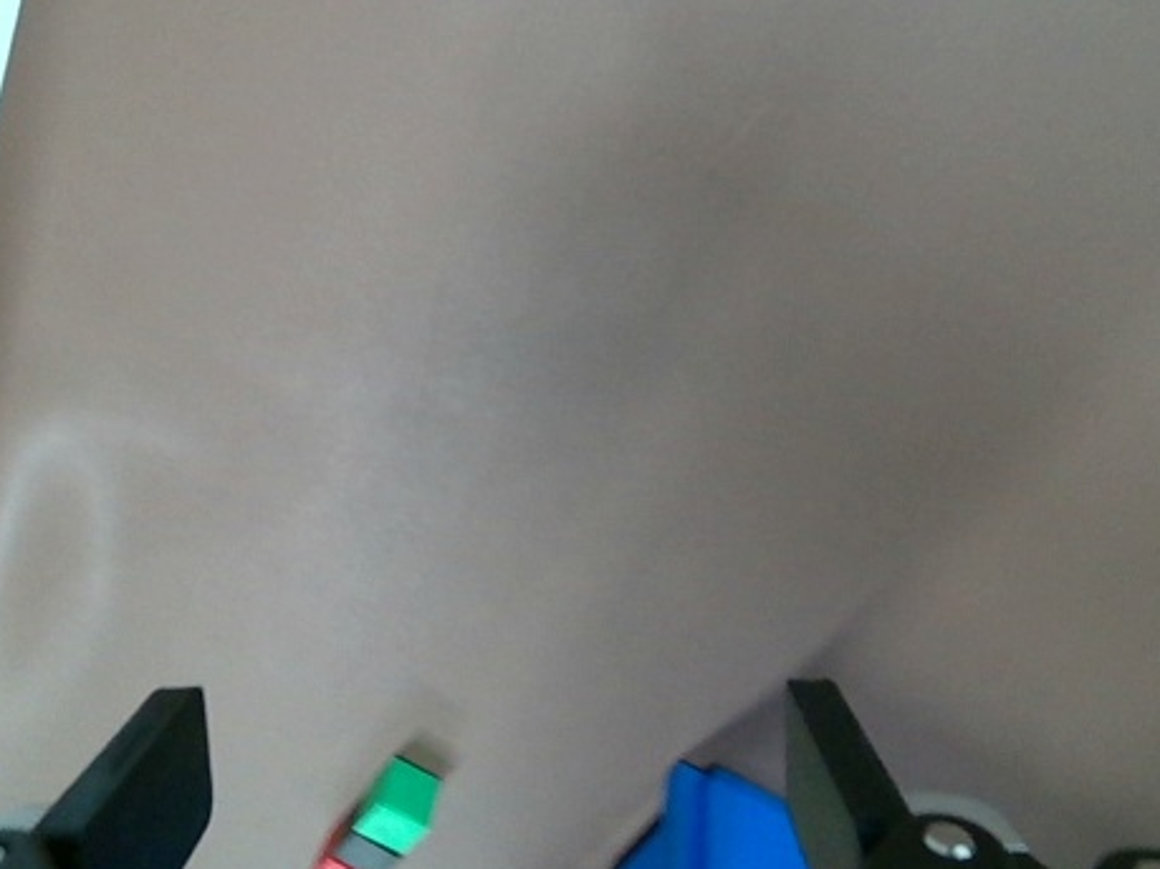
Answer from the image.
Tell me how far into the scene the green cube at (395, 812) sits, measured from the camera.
About 59.9 centimeters

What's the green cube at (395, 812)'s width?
About 4.4 centimeters

